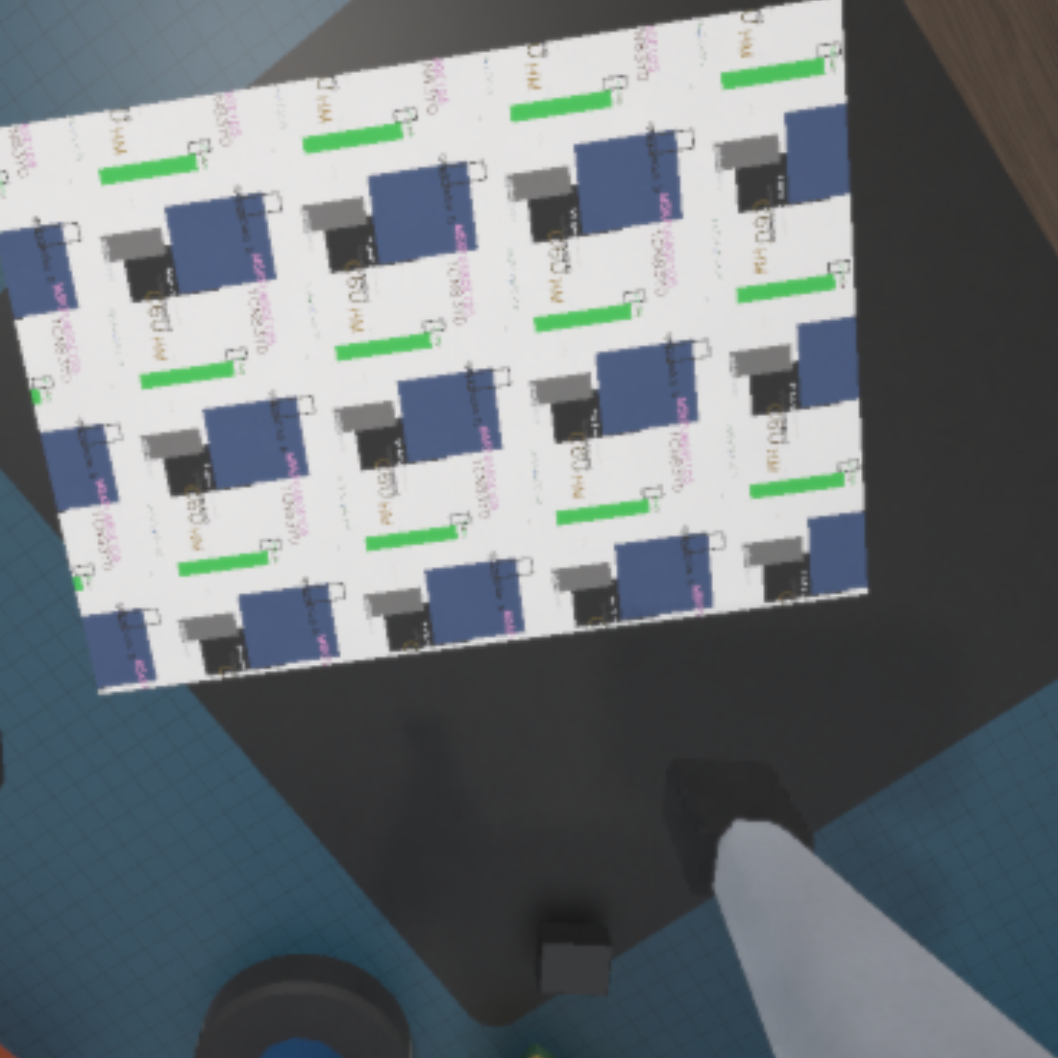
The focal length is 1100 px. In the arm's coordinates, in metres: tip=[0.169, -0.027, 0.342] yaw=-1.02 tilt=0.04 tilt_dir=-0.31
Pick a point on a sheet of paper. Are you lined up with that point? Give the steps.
Sheet of paper: pixel (445, 347)
Spot straight below the gripper: (390, 400)
Gap right in the image ≈ 0.019 m
Gap up in the image ≈ 0.020 m
Image right, in the arm's axes = (cos(yaw), sin(yaw)) = (cos(-1.02), sin(-1.02)) = (0.523, -0.852)
Image up, in the arm's axes = (-sin(yaw), cos(yaw)) = (0.852, 0.523)
Move = gap right × image right + gap up × image up = 0.019 × (0.523, -0.852) + 0.020 × (0.852, 0.523) = (0.027, -0.006) m
Goal = tip + move = (0.169, -0.027) + (0.027, -0.006) = (0.196, -0.033) m
Length of the move = √(0.027² + (-0.006)²) = 0.028 m
Lined up (within 0.02 m)? 0.028 ≥ 0.02, so no
